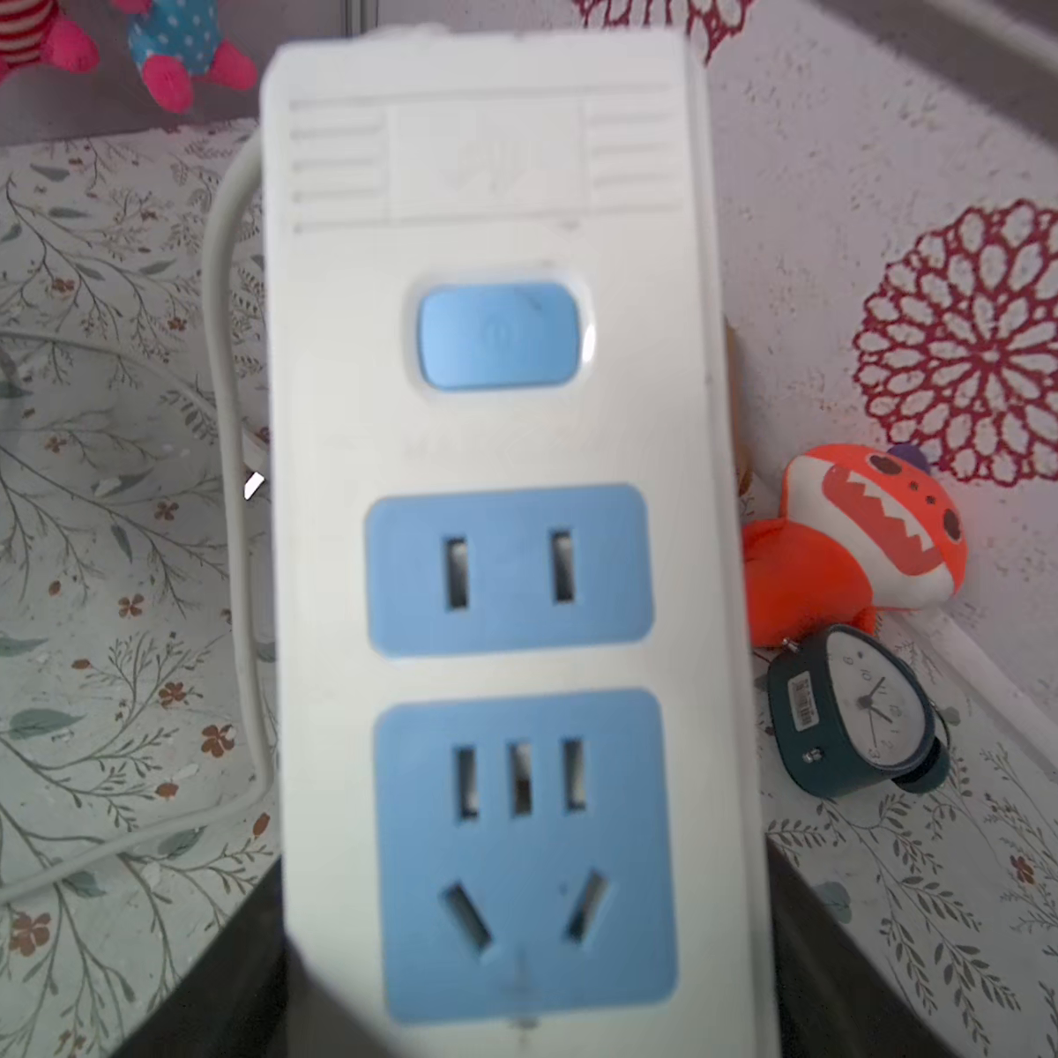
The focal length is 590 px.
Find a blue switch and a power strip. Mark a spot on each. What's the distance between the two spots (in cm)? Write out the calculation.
Blue switch: at (498, 332), depth: about 7.5 cm
Power strip: at (527, 857), depth: about 6.9 cm
Difference across the image: about 5.9 cm
Depth difference = 7.5 - 6.9 = 0.6 cm
Straight-line distance = sqrt(difference across the image^2 + depth difference^2) = sqrt(5.9^2 + 0.6^2) = 5.9 cm
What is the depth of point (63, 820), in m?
0.284
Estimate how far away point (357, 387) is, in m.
0.073
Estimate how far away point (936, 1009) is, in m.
0.322
